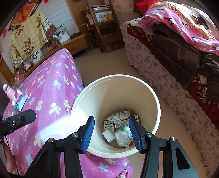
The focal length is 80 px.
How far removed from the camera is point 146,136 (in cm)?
7.3

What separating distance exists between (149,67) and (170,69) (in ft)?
0.850

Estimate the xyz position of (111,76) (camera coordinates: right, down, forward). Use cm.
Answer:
(0.3, -7.6, 30.0)

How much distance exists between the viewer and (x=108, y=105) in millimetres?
410

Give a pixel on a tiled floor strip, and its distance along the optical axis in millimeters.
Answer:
[106, 65], 1002 millimeters

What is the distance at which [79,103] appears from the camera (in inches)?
10.97

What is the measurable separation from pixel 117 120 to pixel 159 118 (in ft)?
0.798

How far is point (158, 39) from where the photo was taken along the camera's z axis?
0.271m

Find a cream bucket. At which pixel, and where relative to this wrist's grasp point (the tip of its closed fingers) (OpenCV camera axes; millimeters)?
(155, 98), offset (125, -33, 80)

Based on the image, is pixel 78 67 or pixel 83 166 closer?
pixel 83 166

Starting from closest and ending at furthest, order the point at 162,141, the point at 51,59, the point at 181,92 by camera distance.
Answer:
1. the point at 162,141
2. the point at 181,92
3. the point at 51,59

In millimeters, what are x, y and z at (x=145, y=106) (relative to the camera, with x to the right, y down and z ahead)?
(129, 35, 292)

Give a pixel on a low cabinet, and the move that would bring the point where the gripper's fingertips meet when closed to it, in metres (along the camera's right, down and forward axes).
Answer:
[74, 43], offset (-0.589, -0.899, 0.941)

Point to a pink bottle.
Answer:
[11, 94]

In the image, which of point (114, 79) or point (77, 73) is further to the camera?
point (77, 73)

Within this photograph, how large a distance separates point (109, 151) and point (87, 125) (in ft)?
0.505

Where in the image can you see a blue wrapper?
[21,102]

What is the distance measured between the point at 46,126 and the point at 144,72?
72.7 centimetres

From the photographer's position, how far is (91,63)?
3.666 ft

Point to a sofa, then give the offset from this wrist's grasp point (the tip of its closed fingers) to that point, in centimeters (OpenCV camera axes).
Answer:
[164,76], offset (31.6, -15.8, 28.4)

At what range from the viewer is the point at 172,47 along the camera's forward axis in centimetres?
24.1

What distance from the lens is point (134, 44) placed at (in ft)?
1.743

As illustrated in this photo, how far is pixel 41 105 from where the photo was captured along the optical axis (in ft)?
0.600
